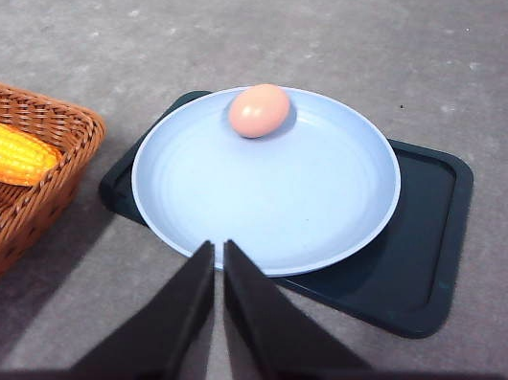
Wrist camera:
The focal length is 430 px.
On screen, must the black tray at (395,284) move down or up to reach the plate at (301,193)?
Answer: Up
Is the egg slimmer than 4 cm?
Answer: No
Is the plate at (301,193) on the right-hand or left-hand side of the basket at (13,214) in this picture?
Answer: Right
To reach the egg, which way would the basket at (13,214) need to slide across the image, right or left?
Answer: Right
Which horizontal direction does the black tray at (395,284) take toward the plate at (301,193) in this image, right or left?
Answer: Left
